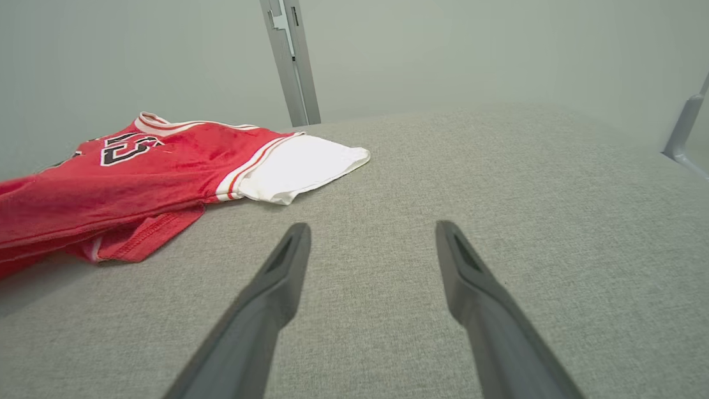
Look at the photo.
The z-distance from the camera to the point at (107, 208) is 24.9cm.
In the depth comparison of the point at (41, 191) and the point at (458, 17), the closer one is the point at (41, 191).
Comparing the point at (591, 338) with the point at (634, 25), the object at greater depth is the point at (634, 25).
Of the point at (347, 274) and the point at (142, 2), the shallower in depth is the point at (347, 274).
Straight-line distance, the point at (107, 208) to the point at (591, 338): 34.8cm.
